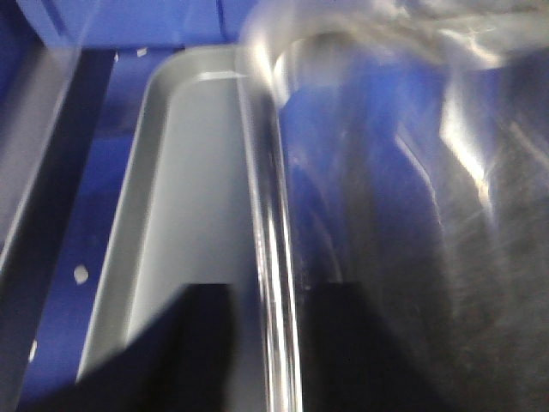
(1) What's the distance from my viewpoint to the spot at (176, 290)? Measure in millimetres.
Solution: 210 mm.
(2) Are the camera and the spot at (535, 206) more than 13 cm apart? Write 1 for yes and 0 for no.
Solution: 1
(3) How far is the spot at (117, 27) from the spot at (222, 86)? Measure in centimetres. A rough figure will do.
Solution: 8 cm.
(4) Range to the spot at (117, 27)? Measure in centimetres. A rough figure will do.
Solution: 28 cm.
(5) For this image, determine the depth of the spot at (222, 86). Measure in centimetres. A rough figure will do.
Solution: 29 cm.
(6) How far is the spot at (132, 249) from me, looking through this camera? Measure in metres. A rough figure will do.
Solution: 0.21 m.
